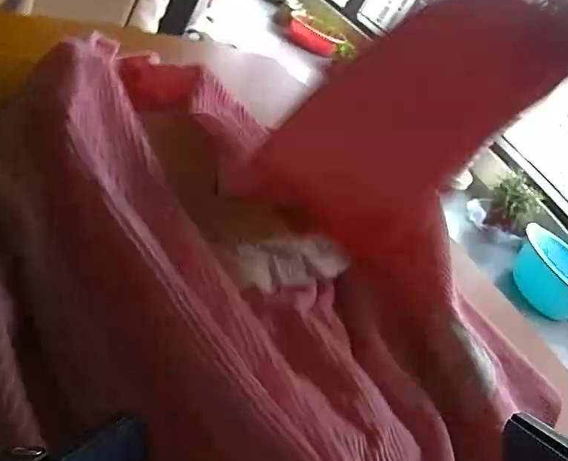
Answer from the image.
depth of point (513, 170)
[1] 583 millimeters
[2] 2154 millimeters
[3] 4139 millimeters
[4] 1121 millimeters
2

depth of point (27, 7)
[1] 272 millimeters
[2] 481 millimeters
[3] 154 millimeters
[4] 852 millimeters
4

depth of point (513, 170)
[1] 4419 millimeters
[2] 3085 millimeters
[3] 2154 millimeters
3

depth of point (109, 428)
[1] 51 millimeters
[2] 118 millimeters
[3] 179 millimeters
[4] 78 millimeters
2

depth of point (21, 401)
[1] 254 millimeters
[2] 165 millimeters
2

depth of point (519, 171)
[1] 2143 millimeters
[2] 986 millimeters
1

